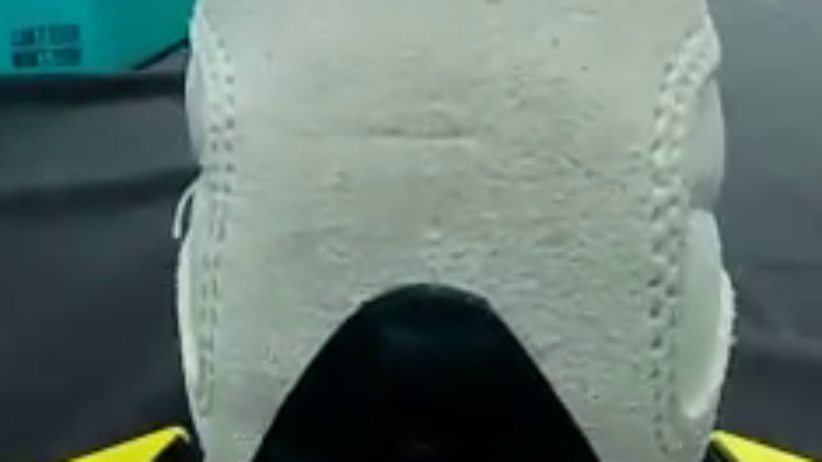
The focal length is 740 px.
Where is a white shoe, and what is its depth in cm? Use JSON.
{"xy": [452, 36], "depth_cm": 6.5}
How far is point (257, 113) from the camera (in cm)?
6.8
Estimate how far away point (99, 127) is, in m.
0.324
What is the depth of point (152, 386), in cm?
15.6
